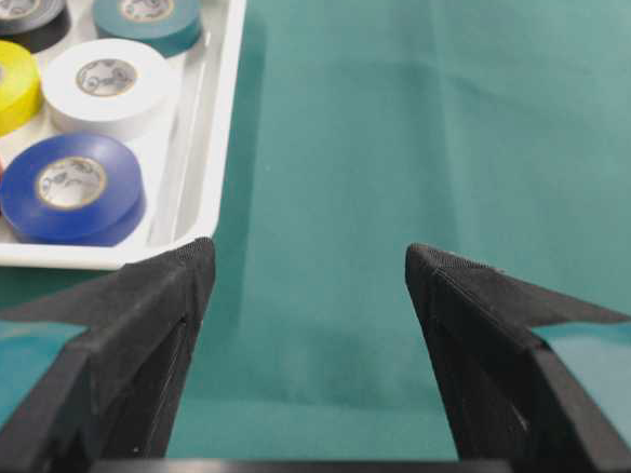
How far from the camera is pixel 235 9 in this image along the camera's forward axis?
1.390 feet

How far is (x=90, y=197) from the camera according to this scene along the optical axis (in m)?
0.368

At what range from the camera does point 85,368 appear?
9.0 centimetres

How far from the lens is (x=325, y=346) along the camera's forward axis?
1.108ft

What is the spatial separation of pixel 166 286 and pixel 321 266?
246 mm

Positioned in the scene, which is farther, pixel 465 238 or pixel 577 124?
pixel 577 124

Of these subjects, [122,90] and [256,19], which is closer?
[122,90]

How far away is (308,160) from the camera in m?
0.414

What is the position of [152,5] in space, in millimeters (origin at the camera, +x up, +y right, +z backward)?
(160, -113, -472)

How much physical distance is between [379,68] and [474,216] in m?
0.138

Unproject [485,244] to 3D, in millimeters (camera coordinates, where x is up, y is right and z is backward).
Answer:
(-4, 94, -384)

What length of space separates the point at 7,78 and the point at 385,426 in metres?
0.301

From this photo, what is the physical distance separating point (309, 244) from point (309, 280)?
24 millimetres

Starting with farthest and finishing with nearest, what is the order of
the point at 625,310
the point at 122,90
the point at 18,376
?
the point at 122,90, the point at 625,310, the point at 18,376

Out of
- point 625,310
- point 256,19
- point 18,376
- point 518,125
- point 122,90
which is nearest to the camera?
point 18,376

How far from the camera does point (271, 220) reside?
383 mm

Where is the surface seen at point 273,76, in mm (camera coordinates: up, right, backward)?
(108, -28, -461)

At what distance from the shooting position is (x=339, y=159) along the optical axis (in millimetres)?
417

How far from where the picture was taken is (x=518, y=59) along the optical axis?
1.601 feet

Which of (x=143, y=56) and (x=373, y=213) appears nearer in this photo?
(x=373, y=213)

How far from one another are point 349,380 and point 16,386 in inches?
9.81

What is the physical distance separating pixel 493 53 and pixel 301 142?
0.547 feet

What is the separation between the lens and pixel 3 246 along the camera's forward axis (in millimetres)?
314
